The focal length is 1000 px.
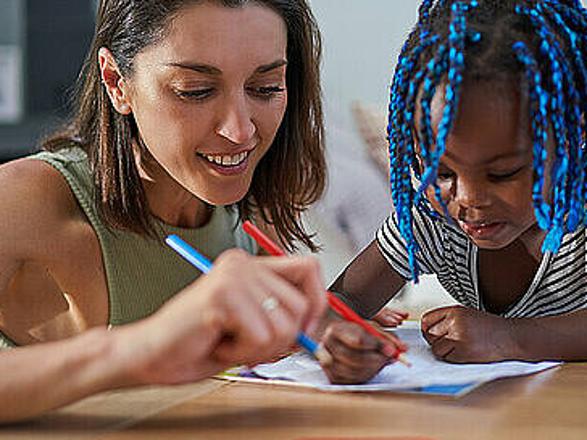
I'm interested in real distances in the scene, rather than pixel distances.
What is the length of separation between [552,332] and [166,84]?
49 centimetres

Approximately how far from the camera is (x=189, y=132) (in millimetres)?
1108

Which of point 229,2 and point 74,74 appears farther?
point 74,74

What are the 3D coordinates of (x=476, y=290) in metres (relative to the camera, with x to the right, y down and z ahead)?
(0.22, 0.08, 1.19)

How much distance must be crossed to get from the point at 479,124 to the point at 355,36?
2015 millimetres

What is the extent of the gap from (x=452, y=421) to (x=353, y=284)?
0.46 metres

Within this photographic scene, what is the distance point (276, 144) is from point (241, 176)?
0.53ft

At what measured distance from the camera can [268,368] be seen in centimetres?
92

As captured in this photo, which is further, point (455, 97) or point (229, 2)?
point (229, 2)

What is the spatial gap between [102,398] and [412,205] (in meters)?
0.42

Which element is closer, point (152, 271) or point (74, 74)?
point (152, 271)

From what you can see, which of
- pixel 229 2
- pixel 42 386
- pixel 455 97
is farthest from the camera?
pixel 229 2

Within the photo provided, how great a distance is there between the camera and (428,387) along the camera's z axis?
0.81 meters

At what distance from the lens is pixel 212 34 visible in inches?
42.8

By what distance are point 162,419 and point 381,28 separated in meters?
2.28

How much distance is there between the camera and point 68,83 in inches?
124

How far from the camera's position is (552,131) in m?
0.93

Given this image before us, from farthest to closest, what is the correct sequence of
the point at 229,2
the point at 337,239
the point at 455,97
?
1. the point at 337,239
2. the point at 229,2
3. the point at 455,97

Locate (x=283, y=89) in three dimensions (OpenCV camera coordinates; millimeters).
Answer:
(-12, -150, 1152)

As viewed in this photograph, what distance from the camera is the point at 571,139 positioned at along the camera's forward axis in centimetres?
96

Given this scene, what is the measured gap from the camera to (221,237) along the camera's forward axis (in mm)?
1369

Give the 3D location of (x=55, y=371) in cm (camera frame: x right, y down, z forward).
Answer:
(-17, 11, 72)

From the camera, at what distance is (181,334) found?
669 millimetres
